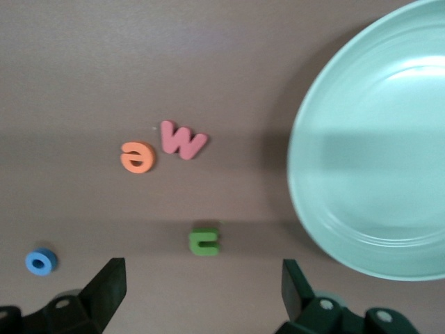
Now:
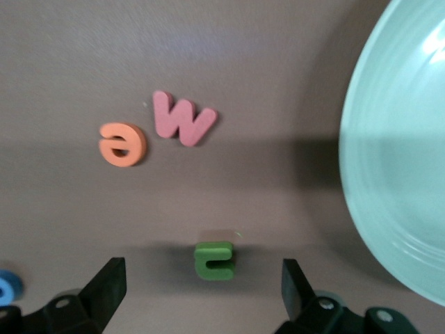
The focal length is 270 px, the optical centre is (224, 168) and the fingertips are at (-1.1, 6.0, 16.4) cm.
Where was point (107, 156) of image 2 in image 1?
[126, 166]
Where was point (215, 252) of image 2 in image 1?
[204, 235]
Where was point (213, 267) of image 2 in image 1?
[203, 246]
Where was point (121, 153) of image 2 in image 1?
[136, 163]
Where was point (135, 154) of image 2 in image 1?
[147, 164]
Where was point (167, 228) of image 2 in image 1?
[169, 217]
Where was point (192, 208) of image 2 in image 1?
[187, 203]
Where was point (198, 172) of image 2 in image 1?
[193, 177]
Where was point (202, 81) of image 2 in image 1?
[197, 111]
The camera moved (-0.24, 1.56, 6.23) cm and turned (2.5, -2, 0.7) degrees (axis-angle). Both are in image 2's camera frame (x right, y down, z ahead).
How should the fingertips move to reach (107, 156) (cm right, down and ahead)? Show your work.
Match in image 1: (126, 166)
Lens distortion: small
Without the rotation = (126, 166) rotated by (-2.5, 2, -0.7) degrees = (137, 179)
Parallax in x = 137 - 107 = 30 px
Pixels from centre = 137 - 224 = -87 px
Depth = (focal length * move right - pixels from centre * move ahead) / parallax = (270 * (-0.24) - (-87) * 6.23) / 30 = (-64.8 - (-542.01)) / 30 = 477.21 / 30 = 15.9 cm
Right of the camera = (x - centre x) * depth / focal length = (107 - 224) * 15.9 / 270 = -6.9 cm
Down from the camera = (y - centre y) * depth / focal length = (156 - 168) * 15.9 / 270 = -0.7 cm
From the fingertips = (right, down, depth) - fingertips = (-6.9, -0.7, 15.9) - (-1.1, 6.0, 16.4) = (-5.8, -6.7, -0.5) cm
Between the fingers? no
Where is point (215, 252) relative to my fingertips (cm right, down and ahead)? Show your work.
Match in image 1: (204, 235)
Lens distortion: small
Without the rotation = (204, 235) rotated by (-2.5, 2, -0.7) degrees = (214, 248)
Parallax in y = 248 - 252 = -4 px, too small to triangulate
Estimated depth ≈ 16.8 cm
Right of the camera = (x - centre x) * depth / focal length = (215 - 224) * 16.8 / 270 = -0.6 cm
Down from the camera = (y - centre y) * depth / focal length = (252 - 168) * 16.8 / 270 = 5.2 cm
From the fingertips = (right, down, depth) - fingertips = (-0.6, 5.2, 16.8) - (-1.1, 6.0, 16.4) = (0.5, -0.8, 0.4) cm
Between the fingers? yes
